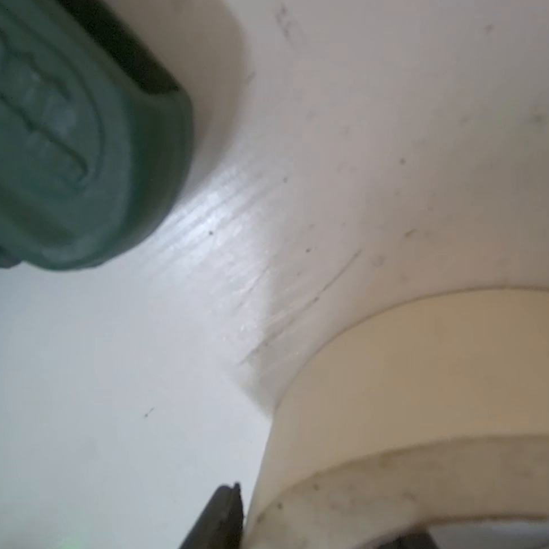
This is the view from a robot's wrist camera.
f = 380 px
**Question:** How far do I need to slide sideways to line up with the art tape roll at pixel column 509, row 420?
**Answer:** 0.028 meters right

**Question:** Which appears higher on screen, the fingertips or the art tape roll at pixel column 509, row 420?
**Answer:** the art tape roll at pixel column 509, row 420

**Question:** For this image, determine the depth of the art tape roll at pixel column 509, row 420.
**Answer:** 0.053 meters

